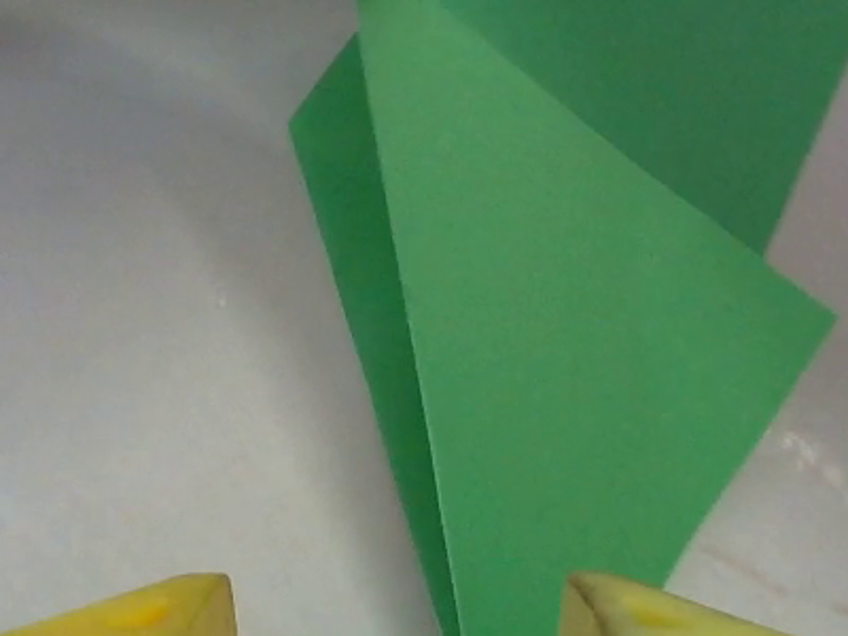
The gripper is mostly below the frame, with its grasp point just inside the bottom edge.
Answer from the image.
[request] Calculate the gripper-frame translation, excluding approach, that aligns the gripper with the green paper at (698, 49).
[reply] 5.9 cm to the right and 4.7 cm up should do it.
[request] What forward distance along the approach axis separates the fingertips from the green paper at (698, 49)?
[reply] Roughly 10.0 cm.
